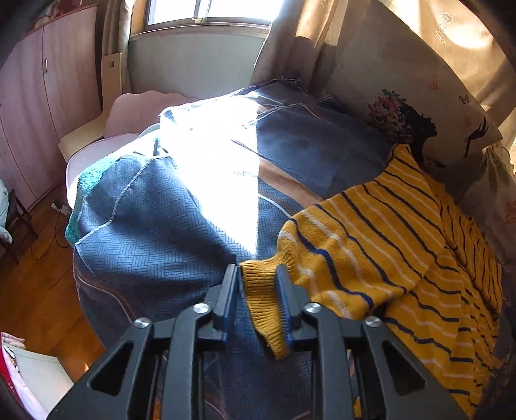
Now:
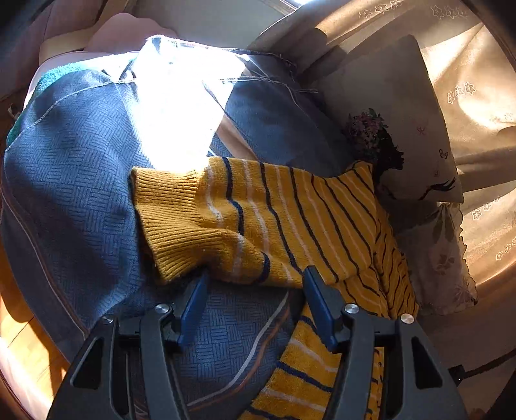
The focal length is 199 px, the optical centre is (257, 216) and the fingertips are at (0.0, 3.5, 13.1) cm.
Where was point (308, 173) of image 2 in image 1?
[359, 185]
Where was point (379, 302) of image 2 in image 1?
[460, 278]
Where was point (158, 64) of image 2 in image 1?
[181, 133]
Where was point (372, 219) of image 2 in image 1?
[430, 198]
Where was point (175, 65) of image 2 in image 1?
[196, 130]
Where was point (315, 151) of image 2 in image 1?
[354, 154]
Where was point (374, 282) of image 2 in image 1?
[451, 260]
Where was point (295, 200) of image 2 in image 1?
[361, 218]
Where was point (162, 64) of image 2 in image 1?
[184, 132]
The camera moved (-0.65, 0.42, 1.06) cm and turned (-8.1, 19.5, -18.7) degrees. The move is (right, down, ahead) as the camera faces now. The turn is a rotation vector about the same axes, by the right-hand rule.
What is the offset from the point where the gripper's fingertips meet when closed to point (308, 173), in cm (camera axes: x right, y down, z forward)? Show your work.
Match in image 1: (359, 185)
Lens distortion: too large to triangulate
Depth by eye ≈ 22.8 cm
Right of the camera ≈ 6.1 cm
Down from the camera ≈ -5.2 cm
From the fingertips = (right, down, depth) − fingertips = (6.1, -5.2, 22.8) − (0.0, 3.5, 13.1) = (6.1, -8.7, 9.7) cm
Between the fingers? no
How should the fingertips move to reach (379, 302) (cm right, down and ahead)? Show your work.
Match in image 1: (460, 278)
Lens distortion: too large to triangulate
Depth by eye ≈ 22.6 cm
Right of the camera ≈ 17.4 cm
Down from the camera ≈ 12.2 cm
From the fingertips = (right, down, depth) − fingertips = (17.4, 12.2, 22.6) − (0.0, 3.5, 13.1) = (17.4, 8.7, 9.5) cm
Between the fingers? no
